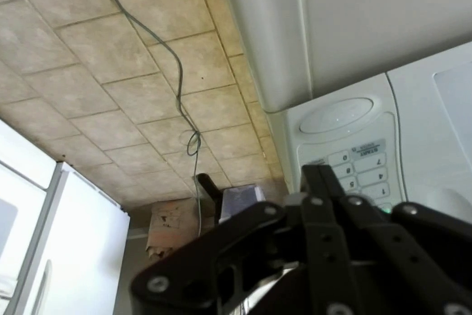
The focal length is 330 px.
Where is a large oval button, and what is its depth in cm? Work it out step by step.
Location: (337, 115)
Opposite edges: (299, 127), (372, 104)
Apparent size = sqrt((372 - 299)^2 + (127 - 104)^2) = 77 px
Physical size ≈ 6.3 cm
Distance = focal length * physical size / apparent size = 330 * 6.3 / 77 = 27.0 cm
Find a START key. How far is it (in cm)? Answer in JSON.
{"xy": [367, 149], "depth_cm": 25.6}
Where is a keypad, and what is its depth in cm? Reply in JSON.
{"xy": [371, 169], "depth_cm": 24.8}
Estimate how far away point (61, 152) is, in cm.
204.0
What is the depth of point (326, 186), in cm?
14.2
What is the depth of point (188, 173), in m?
2.310
